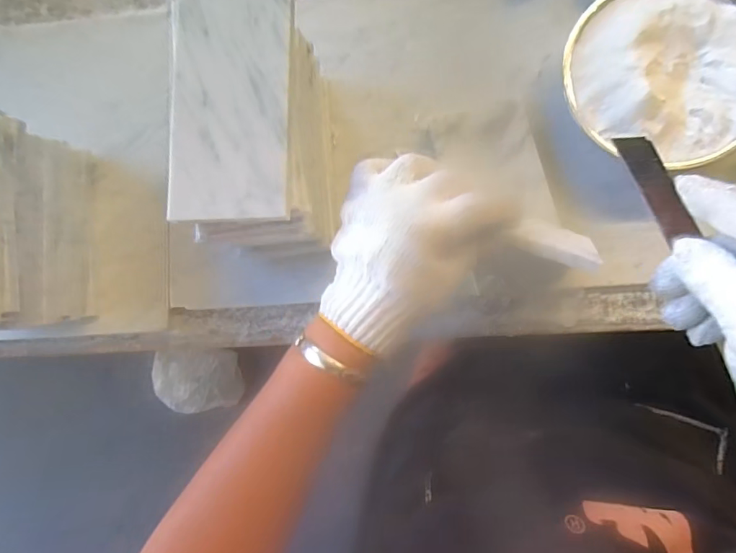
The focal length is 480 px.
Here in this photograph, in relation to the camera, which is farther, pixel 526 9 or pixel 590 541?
pixel 526 9

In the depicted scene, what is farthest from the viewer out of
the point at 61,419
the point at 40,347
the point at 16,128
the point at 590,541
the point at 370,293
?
the point at 61,419

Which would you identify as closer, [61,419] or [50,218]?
[50,218]

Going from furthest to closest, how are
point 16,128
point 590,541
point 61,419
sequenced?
point 61,419 > point 16,128 > point 590,541

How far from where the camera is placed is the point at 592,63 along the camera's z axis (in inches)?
14.01

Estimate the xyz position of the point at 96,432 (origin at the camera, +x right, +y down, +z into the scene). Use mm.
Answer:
(-755, 442, 1383)

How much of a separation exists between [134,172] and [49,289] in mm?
125

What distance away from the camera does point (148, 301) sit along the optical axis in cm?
44.4

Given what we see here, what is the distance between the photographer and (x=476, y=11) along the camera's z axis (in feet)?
1.366

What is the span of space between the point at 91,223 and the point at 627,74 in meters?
0.456

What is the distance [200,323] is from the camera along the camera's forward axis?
0.444 metres

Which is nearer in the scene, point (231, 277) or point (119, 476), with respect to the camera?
point (231, 277)

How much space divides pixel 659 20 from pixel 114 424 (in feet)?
5.004

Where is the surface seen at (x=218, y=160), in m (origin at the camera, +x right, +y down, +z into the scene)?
(-0.091, -0.071, 0.309)

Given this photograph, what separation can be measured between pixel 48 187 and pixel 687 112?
19.61 inches

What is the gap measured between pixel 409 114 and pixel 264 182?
175 millimetres

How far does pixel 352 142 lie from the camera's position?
0.427 meters

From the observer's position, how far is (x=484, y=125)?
39.3 centimetres

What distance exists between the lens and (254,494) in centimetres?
30.1

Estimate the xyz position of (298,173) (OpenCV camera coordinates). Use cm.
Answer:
(-4.4, -6.6, 31.9)

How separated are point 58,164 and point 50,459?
1.262 meters

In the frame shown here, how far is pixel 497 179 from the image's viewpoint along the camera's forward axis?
38.1 cm

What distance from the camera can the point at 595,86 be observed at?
0.352 meters
